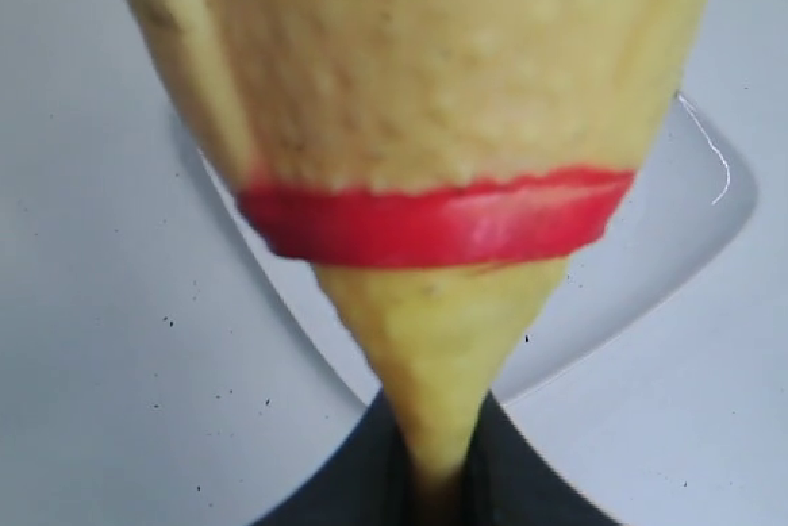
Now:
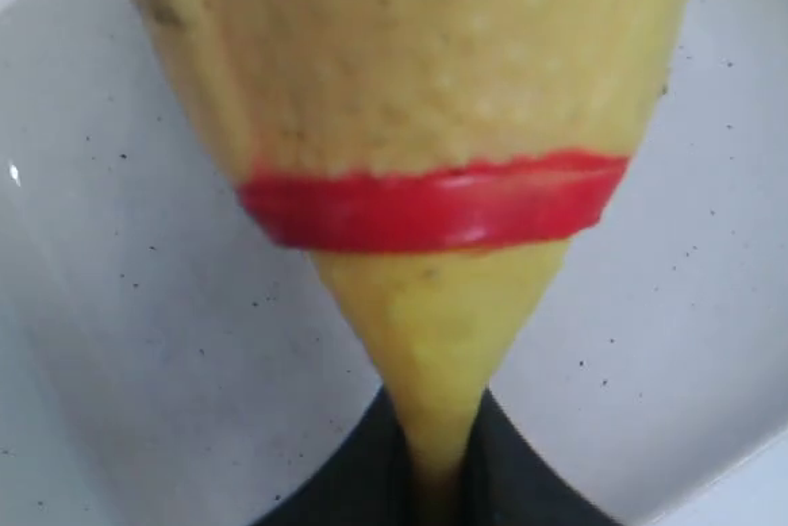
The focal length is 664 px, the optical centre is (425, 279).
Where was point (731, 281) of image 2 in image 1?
[643, 243]
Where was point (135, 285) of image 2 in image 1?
hidden
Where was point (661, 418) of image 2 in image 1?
[611, 311]
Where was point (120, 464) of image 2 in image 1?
[305, 337]
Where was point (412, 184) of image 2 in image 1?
moved
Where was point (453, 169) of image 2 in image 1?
moved
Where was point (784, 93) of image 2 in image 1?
[664, 152]
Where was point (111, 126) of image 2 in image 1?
hidden
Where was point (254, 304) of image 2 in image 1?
hidden
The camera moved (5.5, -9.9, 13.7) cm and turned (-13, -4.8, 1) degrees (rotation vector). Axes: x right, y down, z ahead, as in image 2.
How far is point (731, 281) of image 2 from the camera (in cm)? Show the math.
In image 1: (643, 243)
Lens distortion: small
Corrected for the turn = (643, 243) rotated by (13, 4.8, -1) degrees = (715, 79)
Shift in y = 79 − 281 = -202 px
Pixels from centre = 79 − 279 = -200 px
Depth = (focal length × move down − pixels from centre × move ahead) / shift = (664 × (-9.9) − (-200) × 13.7) / (-202) = (-6573.6 − (-2740)) / (-202) = -3833.6 / (-202) = 19.0 cm
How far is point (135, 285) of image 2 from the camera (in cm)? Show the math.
In image 1: hidden, so can't triangulate
Estimated depth ≈ 19.8 cm
